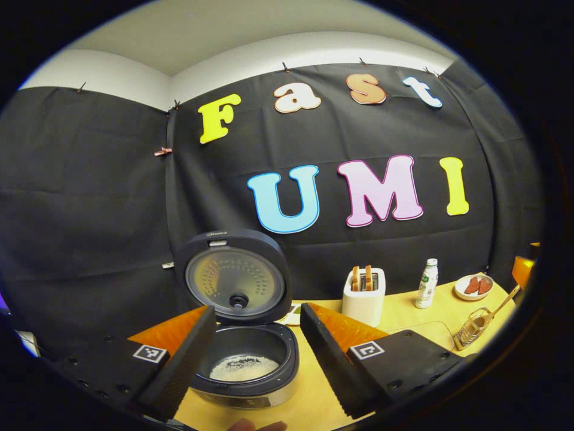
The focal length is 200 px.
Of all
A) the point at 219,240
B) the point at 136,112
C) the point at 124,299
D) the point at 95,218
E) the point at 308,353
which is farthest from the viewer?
the point at 136,112

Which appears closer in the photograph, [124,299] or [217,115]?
[124,299]

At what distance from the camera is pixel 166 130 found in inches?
37.49

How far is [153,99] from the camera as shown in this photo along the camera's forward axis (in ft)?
3.320

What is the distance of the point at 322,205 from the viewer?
0.820m

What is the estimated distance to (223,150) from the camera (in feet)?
2.962

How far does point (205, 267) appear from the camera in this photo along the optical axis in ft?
1.175

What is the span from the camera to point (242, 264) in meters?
0.353

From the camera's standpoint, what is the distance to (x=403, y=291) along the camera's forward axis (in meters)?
0.715

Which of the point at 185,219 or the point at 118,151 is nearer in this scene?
the point at 118,151

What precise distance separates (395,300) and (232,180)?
95.3cm

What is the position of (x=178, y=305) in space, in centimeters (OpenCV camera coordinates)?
(-61.8, 61.5, 88.1)

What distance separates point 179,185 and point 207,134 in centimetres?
37.7

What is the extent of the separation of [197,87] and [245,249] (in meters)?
1.450

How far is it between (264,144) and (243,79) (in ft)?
1.885

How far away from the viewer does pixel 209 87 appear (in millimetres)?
971

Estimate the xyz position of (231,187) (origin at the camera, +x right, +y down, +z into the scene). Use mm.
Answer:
(-273, -161, 905)

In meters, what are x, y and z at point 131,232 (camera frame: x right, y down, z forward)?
(-0.747, 0.095, 0.699)

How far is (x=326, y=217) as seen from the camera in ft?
2.678

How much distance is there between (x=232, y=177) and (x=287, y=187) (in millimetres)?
280

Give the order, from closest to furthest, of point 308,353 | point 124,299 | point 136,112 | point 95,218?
point 308,353 → point 95,218 → point 124,299 → point 136,112

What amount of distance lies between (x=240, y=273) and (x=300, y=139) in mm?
741

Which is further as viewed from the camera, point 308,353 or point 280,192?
point 280,192
